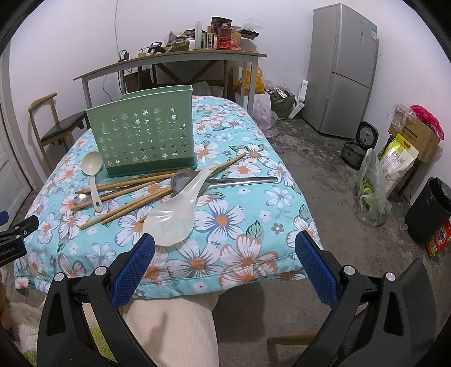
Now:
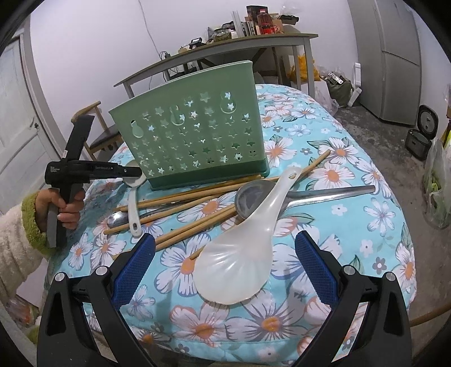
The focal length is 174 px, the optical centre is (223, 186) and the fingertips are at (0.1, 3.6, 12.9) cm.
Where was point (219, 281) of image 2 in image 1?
[159, 233]
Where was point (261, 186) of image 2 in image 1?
[188, 173]
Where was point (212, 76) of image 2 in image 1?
[164, 96]
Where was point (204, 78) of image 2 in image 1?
[158, 97]
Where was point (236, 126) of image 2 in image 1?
[175, 132]
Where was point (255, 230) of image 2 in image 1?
[182, 201]
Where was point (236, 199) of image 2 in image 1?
[171, 182]
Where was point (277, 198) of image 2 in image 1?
[198, 182]
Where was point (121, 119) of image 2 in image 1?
[94, 119]
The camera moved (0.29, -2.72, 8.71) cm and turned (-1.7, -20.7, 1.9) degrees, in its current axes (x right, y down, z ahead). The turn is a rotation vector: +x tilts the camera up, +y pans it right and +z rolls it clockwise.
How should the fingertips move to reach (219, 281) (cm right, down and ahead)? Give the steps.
Same point in image 1: (159, 233)
Lens distortion: too large to triangulate
Estimated depth ≈ 13.3 cm
Right of the camera ≈ -0.3 cm
Down from the camera ≈ 8.1 cm
Offset = (right, down, depth) − fingertips = (-0.3, 8.1, 13.3) − (0.1, 3.6, 12.9) = (-0.4, 4.5, 0.4) cm
If I closed now, would that point be between the fingertips? no
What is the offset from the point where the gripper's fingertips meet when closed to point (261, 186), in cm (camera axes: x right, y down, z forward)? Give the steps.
Same point in image 1: (188, 173)
Lens distortion: small
With the camera's turn undone = (188, 173) rotated by (1.7, 20.7, -1.9) degrees = (251, 168)
Disparity in y = 168 − 186 = -18 px
Pixels from centre = 168 − 186 = -18 px
Depth = (focal length × move down − pixels from centre × move ahead) / disparity = (174 × (-2.72) − (-18) × 8.71) / (-18) = (-473.28 − (-156.78)) / (-18) = -316.5 / (-18) = 17.6 cm
Right of the camera = (x − centre x) × depth / focal length = (261 − 223) × 17.6 / 174 = 3.8 cm
Down from the camera = (y − centre y) × depth / focal length = (186 − 186) × 17.6 / 174 = 0.0 cm
Offset = (right, down, depth) − fingertips = (3.8, 0.0, 17.6) − (0.1, 3.6, 12.9) = (3.7, -3.6, 4.7) cm
If I closed now, would that point be between the fingertips? no
